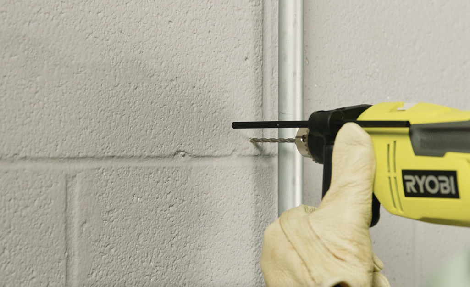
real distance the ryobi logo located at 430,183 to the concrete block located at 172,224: 26 cm
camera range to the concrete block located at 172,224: 56 cm
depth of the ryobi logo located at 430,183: 41 cm
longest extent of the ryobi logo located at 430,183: 4 cm
